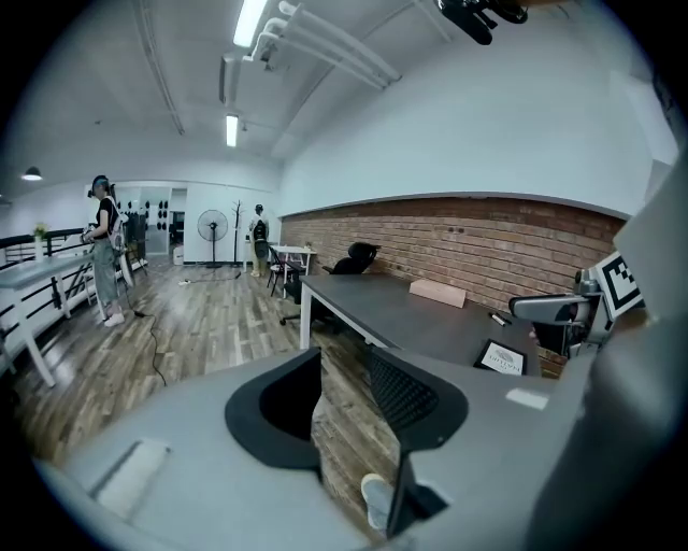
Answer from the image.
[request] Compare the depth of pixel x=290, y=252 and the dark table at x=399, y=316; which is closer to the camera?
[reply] The dark table at x=399, y=316.
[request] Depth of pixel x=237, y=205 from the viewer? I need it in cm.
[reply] 329.9 cm.
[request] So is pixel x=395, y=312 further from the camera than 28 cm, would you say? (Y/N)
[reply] Y.
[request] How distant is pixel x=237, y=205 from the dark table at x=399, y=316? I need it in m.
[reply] 4.307 m.
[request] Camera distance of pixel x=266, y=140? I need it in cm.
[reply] 275.4 cm.
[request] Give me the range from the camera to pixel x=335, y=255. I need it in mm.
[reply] 2058 mm.
